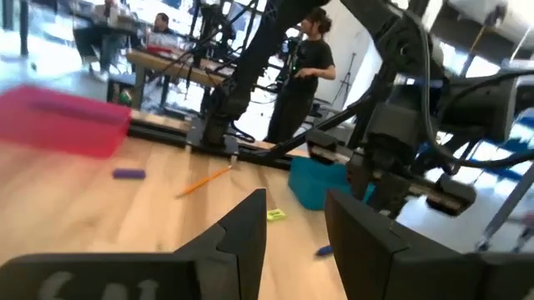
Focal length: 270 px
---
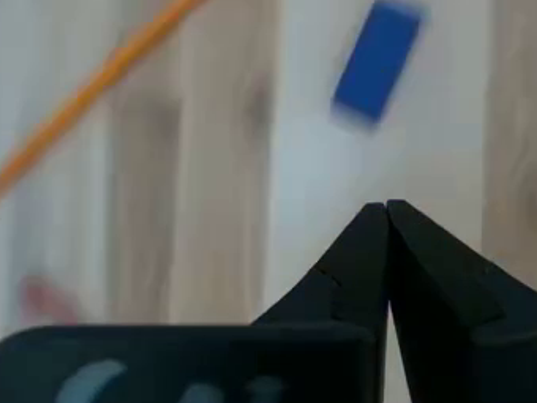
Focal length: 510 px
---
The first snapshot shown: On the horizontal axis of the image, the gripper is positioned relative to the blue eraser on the right.
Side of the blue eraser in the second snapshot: right.
